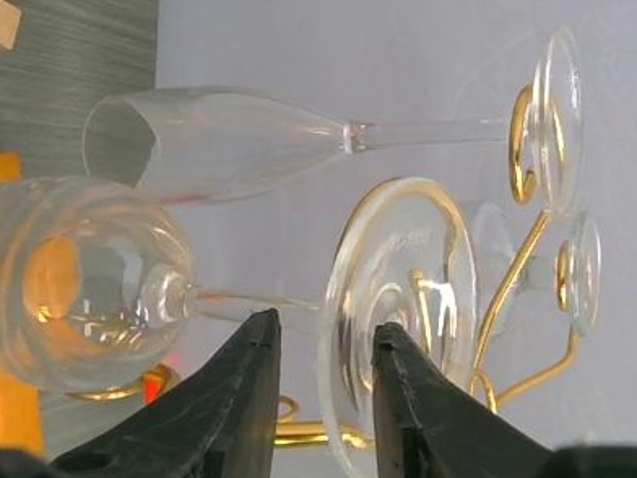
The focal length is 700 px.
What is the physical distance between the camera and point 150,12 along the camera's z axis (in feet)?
1.783

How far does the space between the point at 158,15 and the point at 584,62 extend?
1.050 ft

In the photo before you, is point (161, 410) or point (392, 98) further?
point (392, 98)

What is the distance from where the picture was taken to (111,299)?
19.7 centimetres

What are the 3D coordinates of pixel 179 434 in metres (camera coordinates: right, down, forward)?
(-0.016, 0.023, 0.081)

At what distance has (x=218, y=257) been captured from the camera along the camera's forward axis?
57.0cm

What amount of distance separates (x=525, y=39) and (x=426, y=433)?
0.421m

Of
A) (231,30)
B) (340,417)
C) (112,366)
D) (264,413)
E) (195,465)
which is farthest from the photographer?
(231,30)

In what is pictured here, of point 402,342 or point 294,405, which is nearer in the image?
point 402,342

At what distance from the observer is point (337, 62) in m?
0.517

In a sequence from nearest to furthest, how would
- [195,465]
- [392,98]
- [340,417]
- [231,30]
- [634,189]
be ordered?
[195,465] → [340,417] → [634,189] → [392,98] → [231,30]

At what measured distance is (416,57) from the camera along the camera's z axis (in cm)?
48.9

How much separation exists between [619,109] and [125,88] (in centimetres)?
34.5

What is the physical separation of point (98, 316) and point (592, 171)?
34.1cm

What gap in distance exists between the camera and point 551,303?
452 millimetres

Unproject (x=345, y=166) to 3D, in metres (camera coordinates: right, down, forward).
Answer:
(0.020, -0.053, 0.518)

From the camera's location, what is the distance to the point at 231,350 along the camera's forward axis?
0.381 ft

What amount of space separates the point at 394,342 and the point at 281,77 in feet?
1.456

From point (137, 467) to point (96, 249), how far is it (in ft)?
0.461

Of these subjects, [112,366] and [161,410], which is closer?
[161,410]

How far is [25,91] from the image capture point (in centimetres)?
45.1

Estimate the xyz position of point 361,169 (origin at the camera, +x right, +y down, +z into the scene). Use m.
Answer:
(0.032, -0.050, 0.513)

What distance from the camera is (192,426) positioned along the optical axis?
0.084m
